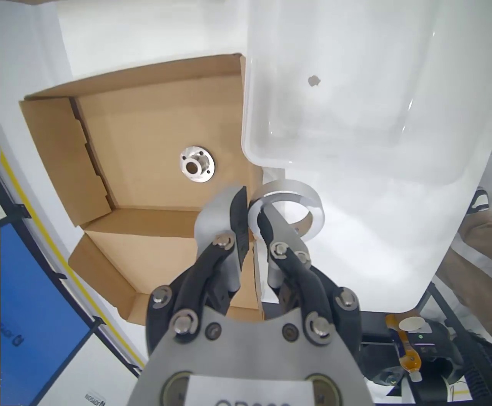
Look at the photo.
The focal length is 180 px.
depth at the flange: 0.264 m
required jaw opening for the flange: 0.051 m
